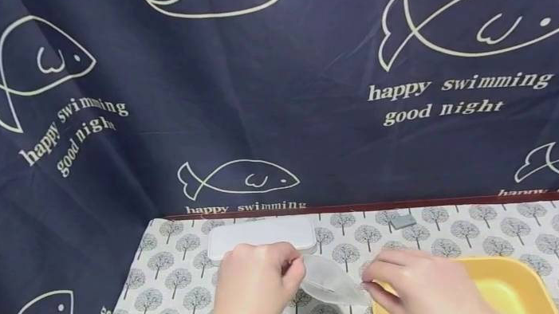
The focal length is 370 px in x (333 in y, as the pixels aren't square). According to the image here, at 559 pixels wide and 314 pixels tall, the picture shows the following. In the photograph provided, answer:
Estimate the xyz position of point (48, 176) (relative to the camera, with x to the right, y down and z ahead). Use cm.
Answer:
(-33.9, 3.4, 56.6)

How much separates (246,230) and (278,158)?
0.181m

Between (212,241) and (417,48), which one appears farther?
(212,241)

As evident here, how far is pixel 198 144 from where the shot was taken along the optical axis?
2.205ft

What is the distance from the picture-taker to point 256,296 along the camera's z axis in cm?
34.6

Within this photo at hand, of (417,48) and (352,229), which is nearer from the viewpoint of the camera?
(417,48)

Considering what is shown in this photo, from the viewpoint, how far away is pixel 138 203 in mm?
773

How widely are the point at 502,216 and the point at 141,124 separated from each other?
67.2 cm

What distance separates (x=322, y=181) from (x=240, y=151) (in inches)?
6.37

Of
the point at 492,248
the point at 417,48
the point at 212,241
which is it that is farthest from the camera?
the point at 212,241

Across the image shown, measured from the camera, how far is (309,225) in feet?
2.365

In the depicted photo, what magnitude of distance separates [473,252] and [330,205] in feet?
0.899

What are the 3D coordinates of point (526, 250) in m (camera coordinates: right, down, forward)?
(0.423, 0.177, 0.609)

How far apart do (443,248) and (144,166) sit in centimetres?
57.5

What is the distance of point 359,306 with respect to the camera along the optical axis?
1.891ft

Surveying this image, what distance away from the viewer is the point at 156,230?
2.549 ft

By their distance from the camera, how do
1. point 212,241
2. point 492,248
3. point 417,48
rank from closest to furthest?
point 417,48
point 492,248
point 212,241

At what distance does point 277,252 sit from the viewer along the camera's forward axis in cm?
37.1

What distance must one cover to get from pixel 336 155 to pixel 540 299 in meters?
0.380

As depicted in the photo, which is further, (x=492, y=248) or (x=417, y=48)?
(x=492, y=248)

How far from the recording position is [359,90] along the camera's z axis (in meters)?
0.559

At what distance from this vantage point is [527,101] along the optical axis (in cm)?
56.7

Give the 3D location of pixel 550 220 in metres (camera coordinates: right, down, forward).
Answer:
(0.491, 0.127, 0.649)
